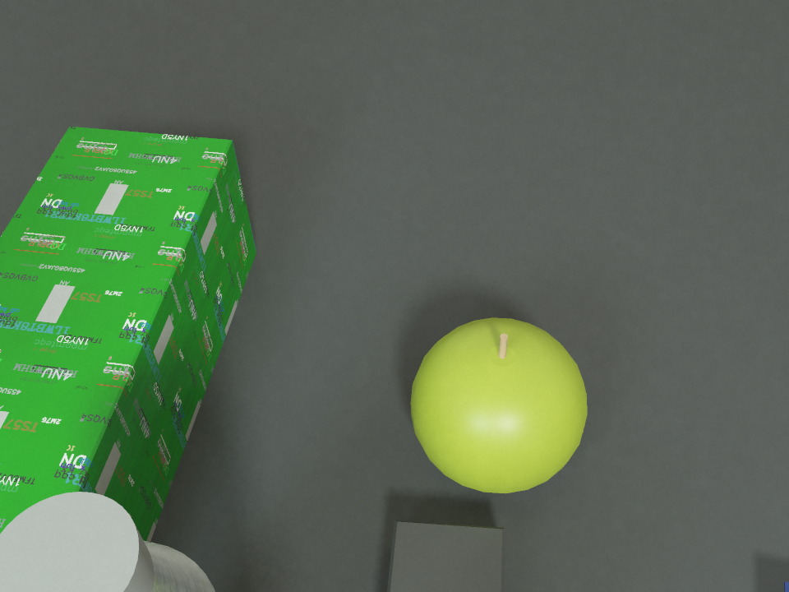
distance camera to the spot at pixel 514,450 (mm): 297
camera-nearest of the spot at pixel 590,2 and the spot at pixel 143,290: spot at pixel 143,290
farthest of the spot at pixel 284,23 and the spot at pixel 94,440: spot at pixel 284,23
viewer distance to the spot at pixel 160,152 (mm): 364
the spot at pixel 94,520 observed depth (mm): 185
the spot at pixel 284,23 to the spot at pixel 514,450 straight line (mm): 338
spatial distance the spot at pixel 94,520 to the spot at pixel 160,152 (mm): 208
